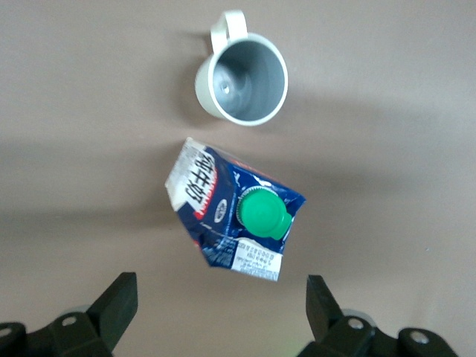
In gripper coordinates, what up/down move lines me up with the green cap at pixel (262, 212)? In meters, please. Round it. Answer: 0.04 m up
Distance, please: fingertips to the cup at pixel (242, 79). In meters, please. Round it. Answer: 0.28 m
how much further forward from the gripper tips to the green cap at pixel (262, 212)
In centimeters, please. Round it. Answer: 2 cm
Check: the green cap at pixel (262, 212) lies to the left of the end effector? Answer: no
